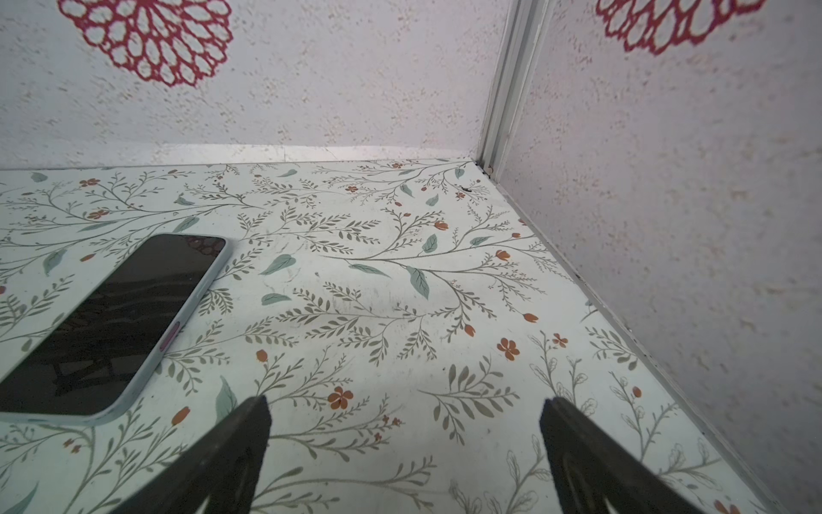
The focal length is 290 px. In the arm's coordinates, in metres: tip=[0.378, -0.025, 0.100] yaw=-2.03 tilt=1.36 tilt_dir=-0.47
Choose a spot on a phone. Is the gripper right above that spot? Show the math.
Phone: at (111, 324)
Where the gripper would land: (397, 496)
Gap right in the picture ≈ -0.198 m
Gap up in the picture ≈ 0.084 m
Picture right, in the arm's axes = (cos(yaw), sin(yaw)) = (cos(-2.03), sin(-2.03)) = (-0.443, -0.896)
Picture up, in the arm's axes = (-sin(yaw), cos(yaw)) = (0.896, -0.443)
Move = gap right × picture right + gap up × picture up = -0.198 × (-0.443, -0.896) + 0.084 × (0.896, -0.443) = (0.163, 0.140) m
New position = tip + move = (0.378, -0.025) + (0.163, 0.140) = (0.541, 0.115) m
Distance to move = √(0.163² + 0.140²) = 0.215 m
Lined up (within 0.02 m)? 0.215 ≥ 0.02, so no
